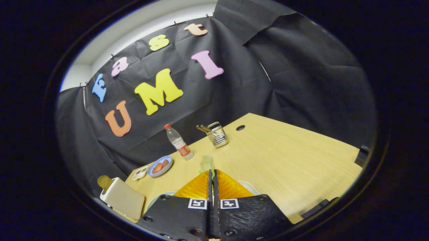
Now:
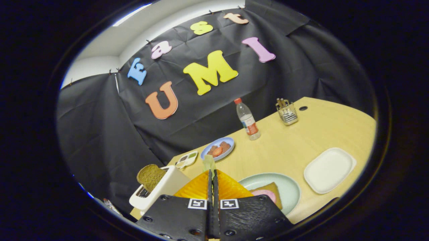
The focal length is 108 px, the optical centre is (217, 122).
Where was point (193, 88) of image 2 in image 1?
[143, 108]
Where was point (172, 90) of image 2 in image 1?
[126, 109]
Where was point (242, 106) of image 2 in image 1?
[171, 132]
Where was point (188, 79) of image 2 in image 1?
[139, 99]
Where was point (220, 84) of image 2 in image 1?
[166, 104]
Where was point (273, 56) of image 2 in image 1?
[221, 71]
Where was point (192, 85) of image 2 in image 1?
[142, 105]
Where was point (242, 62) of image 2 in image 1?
[188, 79]
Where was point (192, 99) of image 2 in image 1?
[143, 119]
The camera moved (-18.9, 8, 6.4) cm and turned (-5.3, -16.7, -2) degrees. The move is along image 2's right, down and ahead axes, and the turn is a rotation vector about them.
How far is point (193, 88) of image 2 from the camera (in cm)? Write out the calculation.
Match in image 1: (143, 108)
Lens distortion: too large to triangulate
Depth ≈ 80.0 cm
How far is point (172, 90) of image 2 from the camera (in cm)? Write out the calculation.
Match in image 1: (126, 109)
Lens distortion: too large to triangulate
Depth ≈ 80.9 cm
